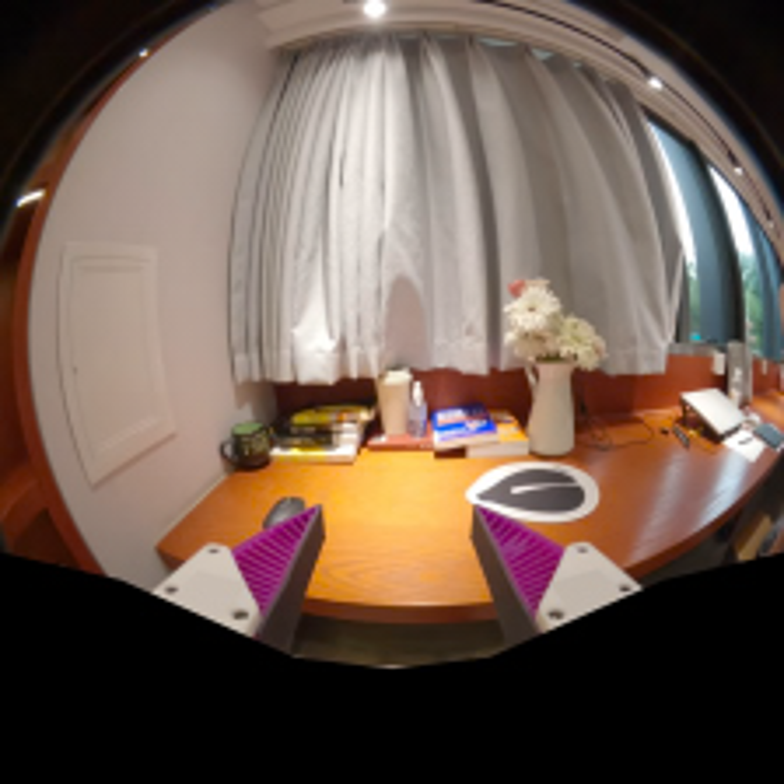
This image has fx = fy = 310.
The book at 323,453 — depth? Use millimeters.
About 696 millimeters.
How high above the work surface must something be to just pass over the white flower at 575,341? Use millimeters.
About 304 millimeters.
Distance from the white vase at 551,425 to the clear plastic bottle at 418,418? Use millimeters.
About 315 millimeters.
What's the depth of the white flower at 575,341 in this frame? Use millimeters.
About 522 millimeters.
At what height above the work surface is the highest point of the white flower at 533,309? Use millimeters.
About 365 millimeters.
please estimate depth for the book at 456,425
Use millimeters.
About 734 millimeters.
